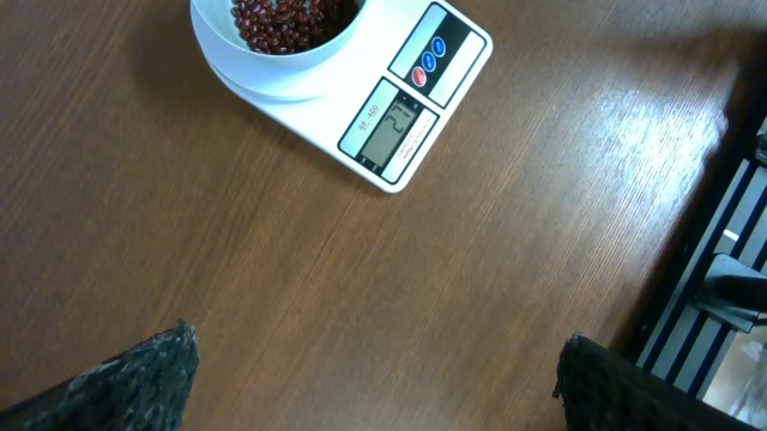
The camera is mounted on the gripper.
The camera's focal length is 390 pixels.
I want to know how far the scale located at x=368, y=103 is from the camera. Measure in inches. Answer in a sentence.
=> The camera sees the scale at a depth of 12.0 in.
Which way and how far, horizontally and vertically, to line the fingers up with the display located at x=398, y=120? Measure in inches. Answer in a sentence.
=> Centering the claw on the display located at x=398, y=120 means moving it 0.4 in right and 0.2 in up.
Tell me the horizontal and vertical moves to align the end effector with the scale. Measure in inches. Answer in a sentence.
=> The sideways and vertical offset from the gripper's axis to the scale is 0.5 in left and 0.7 in up.
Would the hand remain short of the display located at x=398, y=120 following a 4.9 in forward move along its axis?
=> Yes
